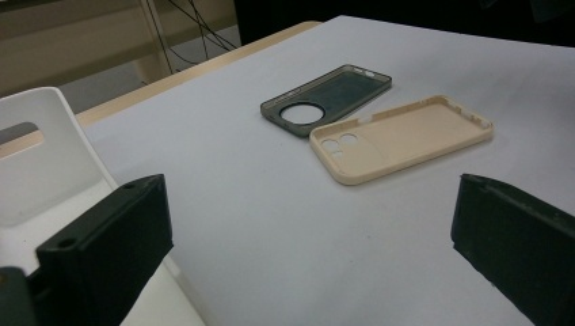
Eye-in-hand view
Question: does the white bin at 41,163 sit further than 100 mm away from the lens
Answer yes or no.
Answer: yes

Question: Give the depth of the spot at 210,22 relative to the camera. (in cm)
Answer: 165.7

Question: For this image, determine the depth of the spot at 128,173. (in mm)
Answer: 293

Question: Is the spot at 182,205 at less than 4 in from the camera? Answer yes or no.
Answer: no

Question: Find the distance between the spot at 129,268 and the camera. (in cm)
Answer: 6.7

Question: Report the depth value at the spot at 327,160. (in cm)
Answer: 27.1

